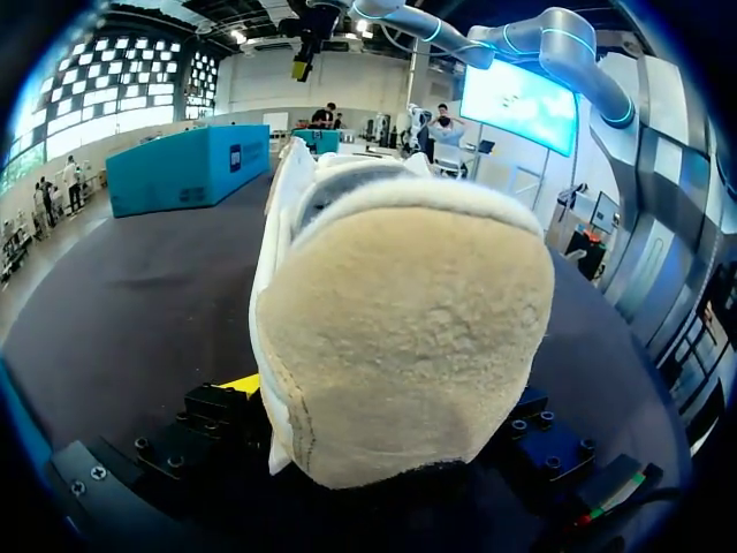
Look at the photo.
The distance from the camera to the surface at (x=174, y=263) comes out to 19.9 cm.
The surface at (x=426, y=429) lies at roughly 4.5 cm from the camera.
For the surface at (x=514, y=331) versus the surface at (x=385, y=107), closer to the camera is the surface at (x=514, y=331).
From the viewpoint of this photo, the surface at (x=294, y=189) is 9.2 cm away.
